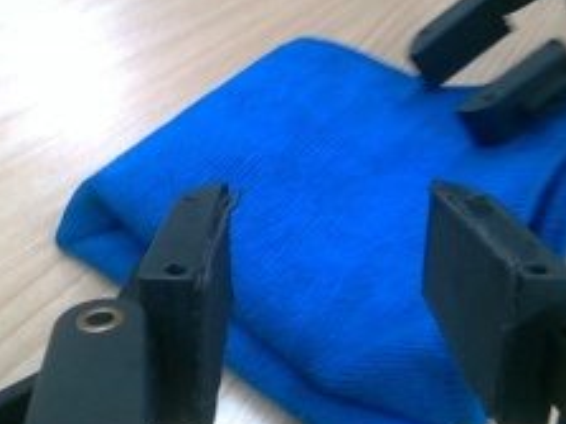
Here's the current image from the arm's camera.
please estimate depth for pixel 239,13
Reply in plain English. Roughly 31.4 centimeters from the viewpoint.
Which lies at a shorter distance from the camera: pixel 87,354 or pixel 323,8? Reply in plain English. Pretty sure it's pixel 87,354.
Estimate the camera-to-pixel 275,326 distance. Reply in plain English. Its depth is about 16.3 centimeters.
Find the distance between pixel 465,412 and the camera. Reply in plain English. I'd estimate 14.3 centimeters.
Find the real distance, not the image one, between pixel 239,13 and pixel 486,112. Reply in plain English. Around 17.3 centimeters.
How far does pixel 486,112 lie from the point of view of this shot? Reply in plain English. It's roughly 19.4 centimeters from the lens.
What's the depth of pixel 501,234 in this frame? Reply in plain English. Pixel 501,234 sits about 8.1 centimeters away.
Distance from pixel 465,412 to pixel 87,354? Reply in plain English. About 11.2 centimeters.
